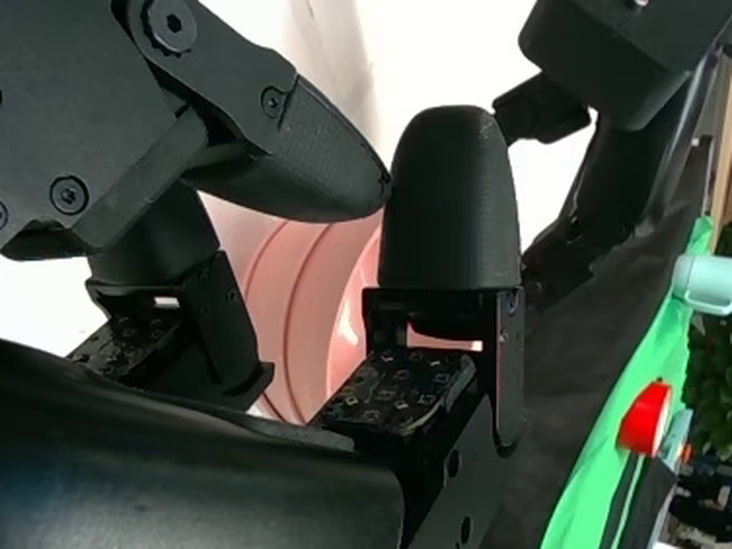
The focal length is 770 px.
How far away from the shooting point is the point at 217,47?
96mm

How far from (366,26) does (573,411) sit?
2.172 feet

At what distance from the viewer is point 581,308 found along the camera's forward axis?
1.039 meters

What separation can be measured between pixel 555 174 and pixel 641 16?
0.574 metres

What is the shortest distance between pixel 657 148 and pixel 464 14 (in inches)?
10.01

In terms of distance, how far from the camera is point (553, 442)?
0.915 m

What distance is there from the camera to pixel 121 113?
86mm

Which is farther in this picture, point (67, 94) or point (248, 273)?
point (248, 273)

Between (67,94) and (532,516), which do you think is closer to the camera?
(67,94)

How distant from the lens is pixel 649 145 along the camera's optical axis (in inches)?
12.00

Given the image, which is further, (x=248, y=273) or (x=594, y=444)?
(x=594, y=444)

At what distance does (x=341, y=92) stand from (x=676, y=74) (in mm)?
228

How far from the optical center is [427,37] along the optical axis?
481 millimetres

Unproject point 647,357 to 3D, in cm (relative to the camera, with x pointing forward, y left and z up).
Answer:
(102.0, -38.2, -11.3)

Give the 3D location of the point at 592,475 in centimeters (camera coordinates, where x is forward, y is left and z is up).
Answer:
(91.4, -27.6, -24.6)

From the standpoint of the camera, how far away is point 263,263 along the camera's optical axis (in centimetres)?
35.3

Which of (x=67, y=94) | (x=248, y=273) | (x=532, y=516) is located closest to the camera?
(x=67, y=94)

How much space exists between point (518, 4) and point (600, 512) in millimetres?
638

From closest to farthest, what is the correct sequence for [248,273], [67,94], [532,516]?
1. [67,94]
2. [248,273]
3. [532,516]

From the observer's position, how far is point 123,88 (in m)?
0.086

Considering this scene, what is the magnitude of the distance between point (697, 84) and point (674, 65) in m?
0.111

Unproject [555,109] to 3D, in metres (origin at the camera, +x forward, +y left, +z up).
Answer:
(0.344, -0.086, 0.074)

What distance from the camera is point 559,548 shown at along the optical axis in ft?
2.821
